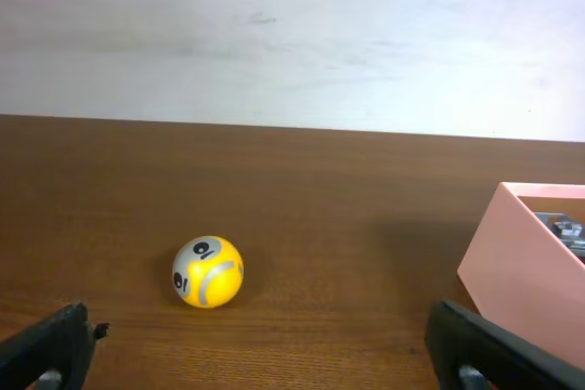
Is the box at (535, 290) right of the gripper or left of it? Right
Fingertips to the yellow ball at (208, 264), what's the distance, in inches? 7.3 inches
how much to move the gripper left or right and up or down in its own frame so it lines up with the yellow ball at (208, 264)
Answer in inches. 1.7 inches left; 3.8 inches down
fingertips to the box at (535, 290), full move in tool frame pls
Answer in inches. 7.3 inches right; 3.6 inches down; 4.5 inches forward
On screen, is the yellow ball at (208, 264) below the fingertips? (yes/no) No
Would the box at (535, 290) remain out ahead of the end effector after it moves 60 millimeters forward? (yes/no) Yes
